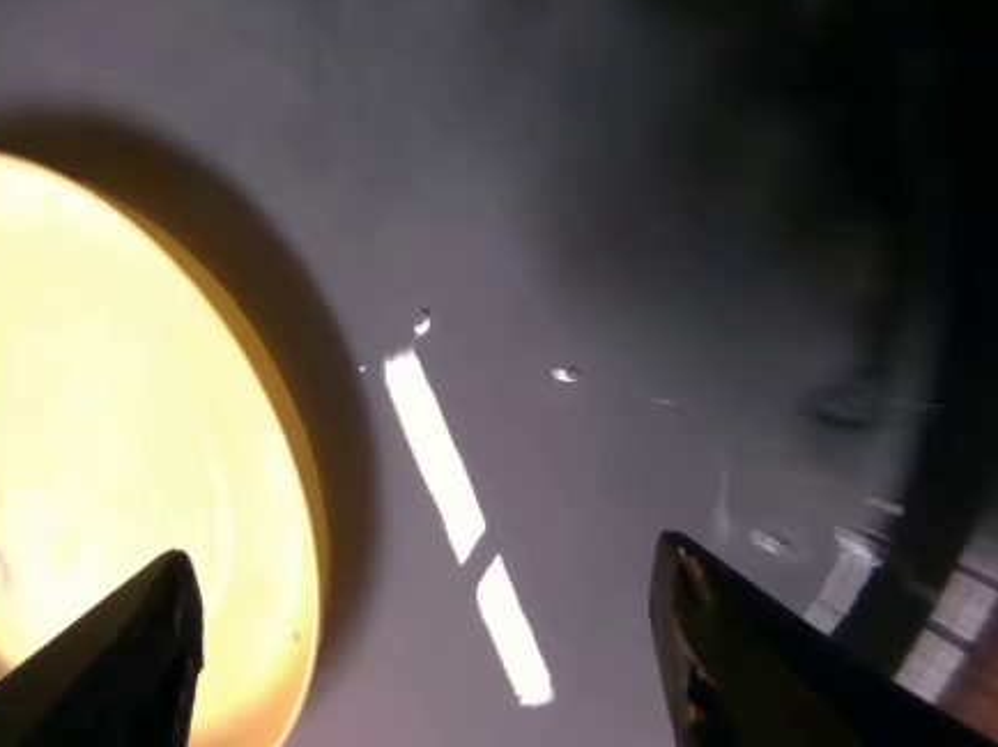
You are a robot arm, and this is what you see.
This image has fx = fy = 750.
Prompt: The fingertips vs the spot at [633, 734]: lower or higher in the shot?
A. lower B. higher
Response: B.

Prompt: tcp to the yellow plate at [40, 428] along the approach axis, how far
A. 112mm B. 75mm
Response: A.

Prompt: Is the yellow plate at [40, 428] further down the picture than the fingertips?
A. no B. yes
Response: A.

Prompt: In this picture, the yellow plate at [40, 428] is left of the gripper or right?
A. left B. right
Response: A.

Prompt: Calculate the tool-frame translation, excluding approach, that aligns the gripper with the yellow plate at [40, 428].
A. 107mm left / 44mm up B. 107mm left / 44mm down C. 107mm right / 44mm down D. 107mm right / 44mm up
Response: B.

